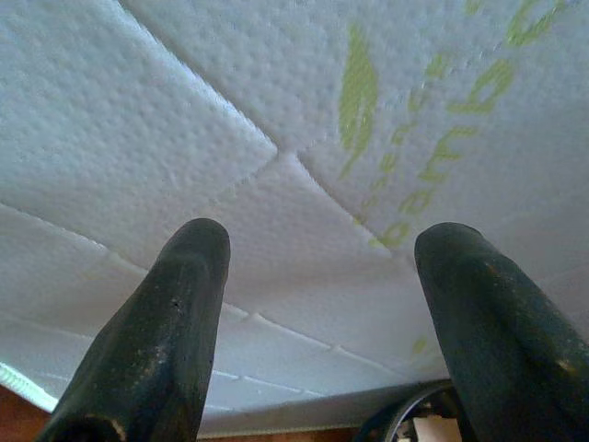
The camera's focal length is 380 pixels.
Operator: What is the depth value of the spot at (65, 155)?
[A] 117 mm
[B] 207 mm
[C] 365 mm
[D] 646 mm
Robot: [A]
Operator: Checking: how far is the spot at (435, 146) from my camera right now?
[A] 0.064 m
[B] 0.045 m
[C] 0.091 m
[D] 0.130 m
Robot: [D]
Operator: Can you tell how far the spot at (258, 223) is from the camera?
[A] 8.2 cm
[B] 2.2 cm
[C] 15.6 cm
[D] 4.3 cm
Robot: [C]
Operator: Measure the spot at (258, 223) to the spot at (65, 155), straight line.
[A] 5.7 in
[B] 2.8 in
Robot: [B]
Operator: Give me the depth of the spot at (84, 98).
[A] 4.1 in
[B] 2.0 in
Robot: [A]
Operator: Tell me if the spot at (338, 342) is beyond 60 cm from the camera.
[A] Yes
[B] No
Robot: [B]
